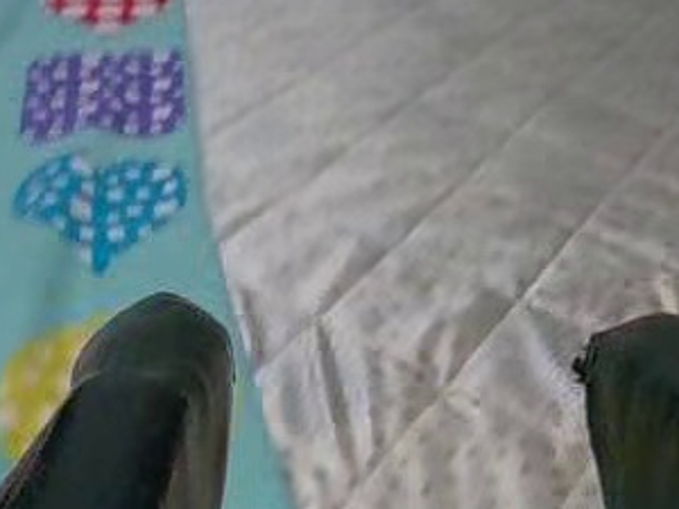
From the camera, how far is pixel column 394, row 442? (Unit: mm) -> Around 524 mm.
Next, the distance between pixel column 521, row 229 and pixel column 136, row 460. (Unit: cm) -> They're about 63.7 cm apart.
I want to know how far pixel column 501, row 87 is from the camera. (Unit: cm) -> Around 84.7 cm.
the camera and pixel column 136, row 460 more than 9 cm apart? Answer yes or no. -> no
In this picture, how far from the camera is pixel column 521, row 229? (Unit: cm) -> 68.5 cm from the camera.
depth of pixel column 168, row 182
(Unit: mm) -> About 688 mm from the camera.
